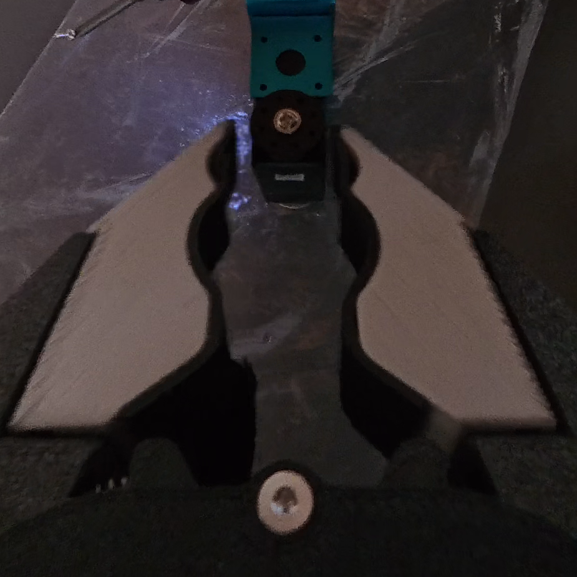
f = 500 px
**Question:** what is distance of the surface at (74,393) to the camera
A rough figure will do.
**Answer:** It's 0.07m away.

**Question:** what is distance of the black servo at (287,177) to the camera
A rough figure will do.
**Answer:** It's 0.14m away.

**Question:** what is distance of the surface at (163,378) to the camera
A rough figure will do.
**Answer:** It's 0.07m away.

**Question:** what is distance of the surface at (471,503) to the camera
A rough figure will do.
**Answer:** It's 0.06m away.

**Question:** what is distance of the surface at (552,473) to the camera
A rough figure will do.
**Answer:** It's 0.06m away.

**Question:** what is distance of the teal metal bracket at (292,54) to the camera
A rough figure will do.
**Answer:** It's 0.13m away.

